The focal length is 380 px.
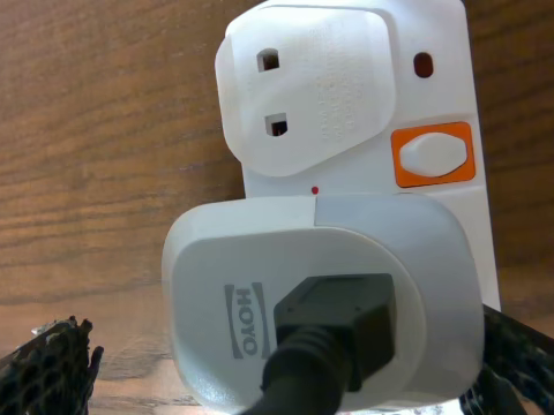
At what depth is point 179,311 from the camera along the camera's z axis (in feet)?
0.276

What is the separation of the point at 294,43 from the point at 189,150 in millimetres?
61

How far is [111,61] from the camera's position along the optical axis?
5.88 inches

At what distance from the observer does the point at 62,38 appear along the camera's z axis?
0.506 ft

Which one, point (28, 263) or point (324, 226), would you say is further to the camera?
point (28, 263)

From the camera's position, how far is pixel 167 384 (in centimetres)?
15.2

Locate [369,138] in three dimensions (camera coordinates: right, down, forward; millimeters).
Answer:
(24, -18, 100)

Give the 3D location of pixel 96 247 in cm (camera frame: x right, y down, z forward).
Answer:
(-7.8, 1.7, 15.7)

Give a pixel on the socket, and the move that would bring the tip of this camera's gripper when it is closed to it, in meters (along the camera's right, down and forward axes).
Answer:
[346, 104], offset (0.025, -0.061, 0.004)

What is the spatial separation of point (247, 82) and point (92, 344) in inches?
5.22

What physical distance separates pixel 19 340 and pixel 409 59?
0.662 ft

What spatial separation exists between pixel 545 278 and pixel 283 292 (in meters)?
0.090

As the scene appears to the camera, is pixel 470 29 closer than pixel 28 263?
Yes

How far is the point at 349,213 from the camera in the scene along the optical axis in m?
0.076

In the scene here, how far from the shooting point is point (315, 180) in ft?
0.344

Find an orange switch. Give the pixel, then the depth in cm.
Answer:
(433, 156), 10.0 cm

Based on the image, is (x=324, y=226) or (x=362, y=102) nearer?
(x=324, y=226)

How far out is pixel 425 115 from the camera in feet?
0.326

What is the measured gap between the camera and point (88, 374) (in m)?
0.089
